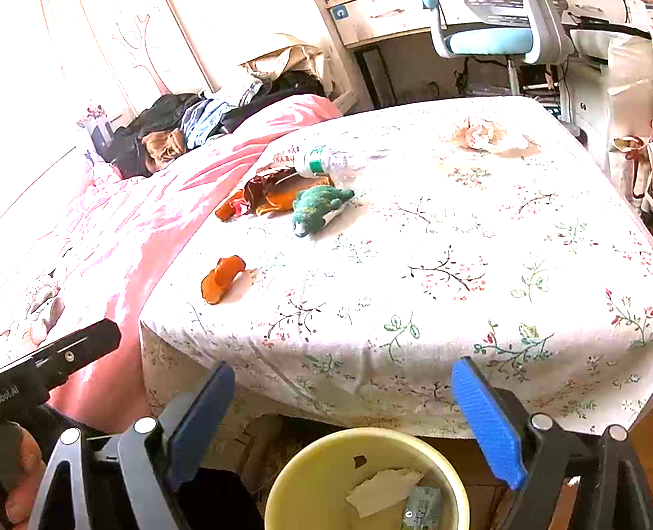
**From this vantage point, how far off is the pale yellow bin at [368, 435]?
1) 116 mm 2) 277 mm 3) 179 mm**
2

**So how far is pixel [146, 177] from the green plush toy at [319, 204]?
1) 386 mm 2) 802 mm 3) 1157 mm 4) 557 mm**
3

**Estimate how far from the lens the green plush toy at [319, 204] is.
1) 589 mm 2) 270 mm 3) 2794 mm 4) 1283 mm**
2

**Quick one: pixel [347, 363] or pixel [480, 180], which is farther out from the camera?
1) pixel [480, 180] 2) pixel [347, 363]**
1

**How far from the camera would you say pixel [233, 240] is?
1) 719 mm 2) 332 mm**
2

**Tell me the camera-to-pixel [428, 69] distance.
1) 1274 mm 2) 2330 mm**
1

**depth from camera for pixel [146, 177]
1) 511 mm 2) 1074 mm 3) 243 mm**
2

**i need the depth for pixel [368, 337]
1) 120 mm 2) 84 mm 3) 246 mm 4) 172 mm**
4

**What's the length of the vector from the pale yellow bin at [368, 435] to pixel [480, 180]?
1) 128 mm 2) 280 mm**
2

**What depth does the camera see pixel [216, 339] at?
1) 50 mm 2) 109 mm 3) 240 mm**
3

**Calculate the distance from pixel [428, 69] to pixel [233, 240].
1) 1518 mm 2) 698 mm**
1

